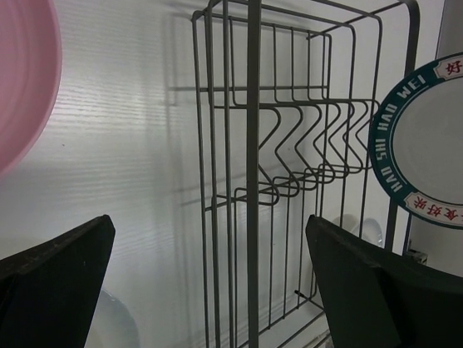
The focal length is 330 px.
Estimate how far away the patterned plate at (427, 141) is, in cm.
33.4
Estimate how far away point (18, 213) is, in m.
0.224
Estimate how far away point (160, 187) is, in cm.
29.7
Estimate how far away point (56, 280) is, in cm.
9.7
